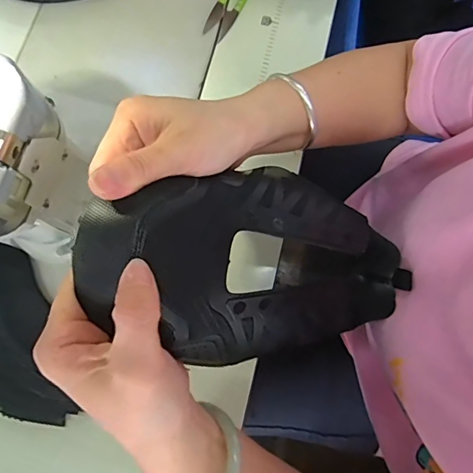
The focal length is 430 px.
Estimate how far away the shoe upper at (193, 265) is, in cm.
28.8
